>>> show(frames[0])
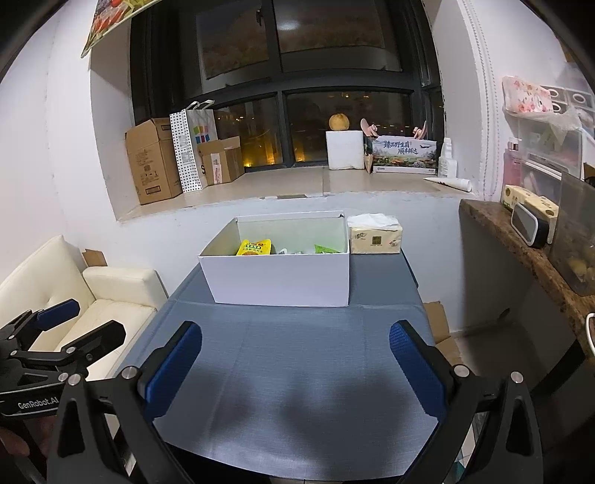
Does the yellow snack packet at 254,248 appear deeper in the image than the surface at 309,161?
No.

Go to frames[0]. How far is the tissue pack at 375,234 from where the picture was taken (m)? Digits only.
0.542

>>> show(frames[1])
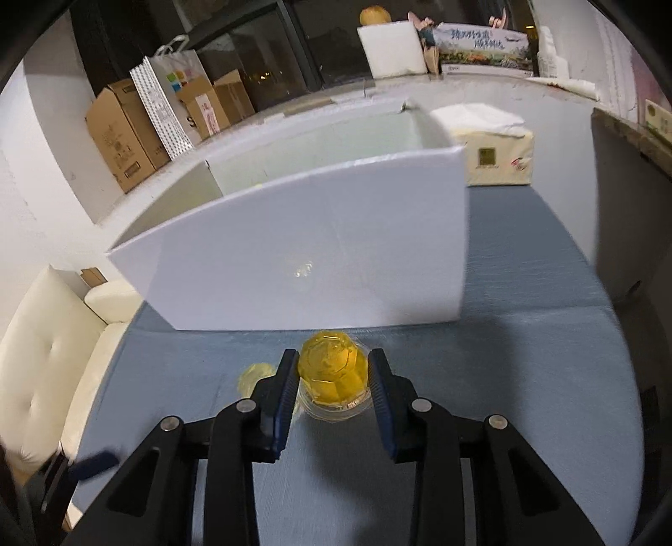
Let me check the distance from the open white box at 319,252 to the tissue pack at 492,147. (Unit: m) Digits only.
0.256

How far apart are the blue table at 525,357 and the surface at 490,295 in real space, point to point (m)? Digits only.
0.056

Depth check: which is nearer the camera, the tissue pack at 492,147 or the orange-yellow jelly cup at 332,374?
orange-yellow jelly cup

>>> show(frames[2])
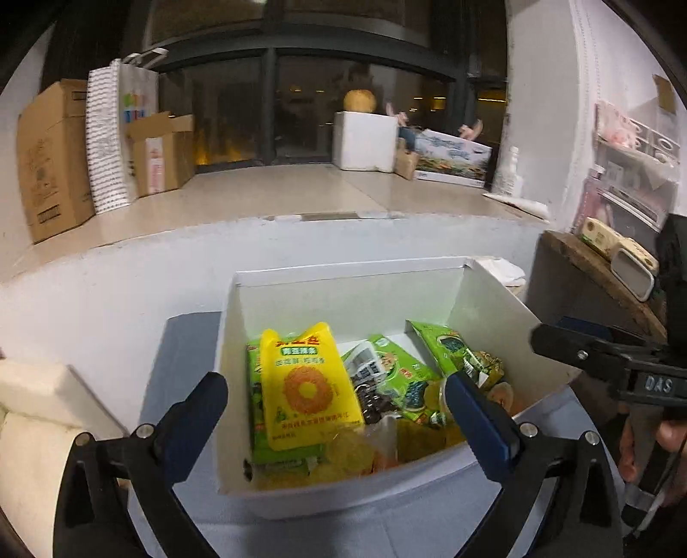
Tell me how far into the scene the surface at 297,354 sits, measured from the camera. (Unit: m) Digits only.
0.252

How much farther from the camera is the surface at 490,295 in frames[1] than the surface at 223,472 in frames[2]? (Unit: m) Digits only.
0.061

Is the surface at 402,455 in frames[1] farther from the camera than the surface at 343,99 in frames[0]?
No.

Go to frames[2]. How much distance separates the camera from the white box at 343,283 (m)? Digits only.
0.282

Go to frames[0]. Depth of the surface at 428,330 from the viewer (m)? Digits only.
0.343

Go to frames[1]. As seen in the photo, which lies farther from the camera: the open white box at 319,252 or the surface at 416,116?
surface at 416,116

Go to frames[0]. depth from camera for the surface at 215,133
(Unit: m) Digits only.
1.073

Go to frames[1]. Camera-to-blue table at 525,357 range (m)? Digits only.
0.129

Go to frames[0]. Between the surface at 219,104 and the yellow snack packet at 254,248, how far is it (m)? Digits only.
0.947

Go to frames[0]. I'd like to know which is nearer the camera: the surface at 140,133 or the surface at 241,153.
surface at 140,133

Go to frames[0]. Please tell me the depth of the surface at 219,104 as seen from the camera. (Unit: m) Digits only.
0.983

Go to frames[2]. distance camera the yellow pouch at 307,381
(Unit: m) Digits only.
0.236

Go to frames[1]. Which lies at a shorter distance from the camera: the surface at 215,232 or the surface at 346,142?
surface at 215,232

